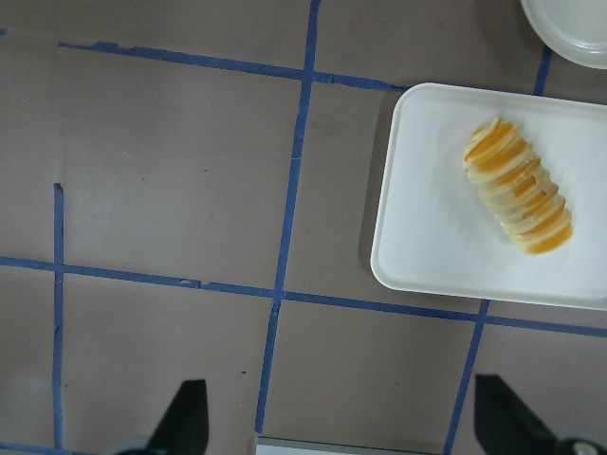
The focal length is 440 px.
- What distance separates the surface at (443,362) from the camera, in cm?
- 52.1 cm
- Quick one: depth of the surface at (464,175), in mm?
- 471 mm
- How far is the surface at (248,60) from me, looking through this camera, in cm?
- 44.1 cm
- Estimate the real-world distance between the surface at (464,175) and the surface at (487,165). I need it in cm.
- 4.0 cm
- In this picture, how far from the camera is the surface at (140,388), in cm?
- 52.3 cm
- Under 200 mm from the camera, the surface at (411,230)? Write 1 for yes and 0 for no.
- 0
